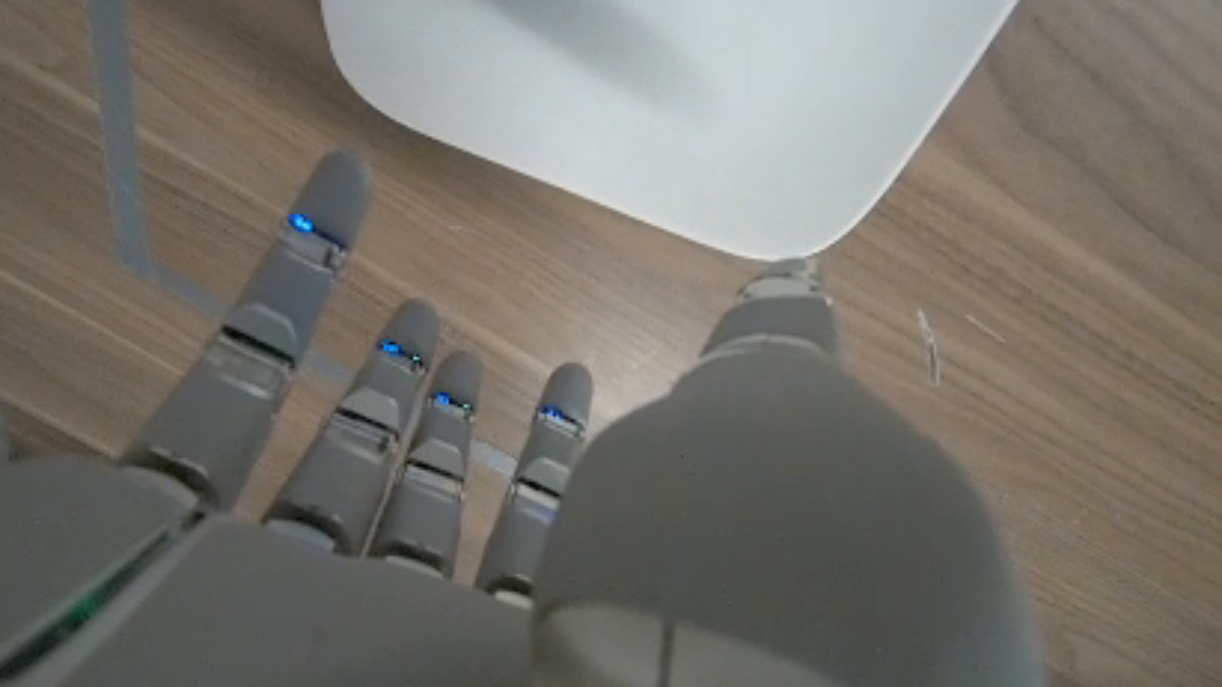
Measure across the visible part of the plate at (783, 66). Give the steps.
True span ≈ 20.8 cm
Opposite edges: (334, 57), (979, 57)
Apparent span = 979 - 334 = 645 px
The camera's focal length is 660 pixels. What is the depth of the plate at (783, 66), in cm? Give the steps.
Depth = focal length · true span / apparent span = 660 · 20.8 / 645 = 21.3 cm
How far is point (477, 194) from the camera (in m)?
0.29
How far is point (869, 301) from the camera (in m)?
0.27
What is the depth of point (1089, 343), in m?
0.25
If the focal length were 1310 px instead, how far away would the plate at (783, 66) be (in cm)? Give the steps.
Depth = focal length · true span / apparent span = 1310 · 20.8 / 645 = 42.2 cm
